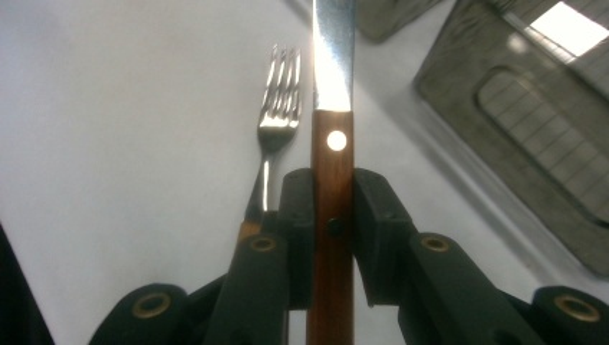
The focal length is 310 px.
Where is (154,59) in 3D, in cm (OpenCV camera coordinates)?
(-10.0, -7.5, 20.7)

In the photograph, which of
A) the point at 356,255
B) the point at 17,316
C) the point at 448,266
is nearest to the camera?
the point at 448,266

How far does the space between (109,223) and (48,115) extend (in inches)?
3.37

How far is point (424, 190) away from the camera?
179 mm

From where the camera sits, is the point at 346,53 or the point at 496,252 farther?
the point at 496,252

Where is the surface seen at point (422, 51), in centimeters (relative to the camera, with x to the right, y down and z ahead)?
(7.8, -8.0, 20.4)

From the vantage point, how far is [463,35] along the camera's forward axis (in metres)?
0.137

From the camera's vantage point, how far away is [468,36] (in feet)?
0.444

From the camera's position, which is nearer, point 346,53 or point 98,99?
point 346,53

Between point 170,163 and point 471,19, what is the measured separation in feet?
0.561

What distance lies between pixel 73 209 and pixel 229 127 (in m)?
0.101

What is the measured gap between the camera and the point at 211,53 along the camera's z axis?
20.7cm

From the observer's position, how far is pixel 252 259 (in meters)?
0.062

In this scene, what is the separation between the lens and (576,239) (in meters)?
0.155

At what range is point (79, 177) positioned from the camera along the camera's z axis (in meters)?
0.185

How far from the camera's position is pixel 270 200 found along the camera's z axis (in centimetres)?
17.9

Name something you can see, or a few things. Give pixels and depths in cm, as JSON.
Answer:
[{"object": "fork", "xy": [279, 117], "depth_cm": 19.3}, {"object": "knife", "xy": [331, 121], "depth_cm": 8.3}]

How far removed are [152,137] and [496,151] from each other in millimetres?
197
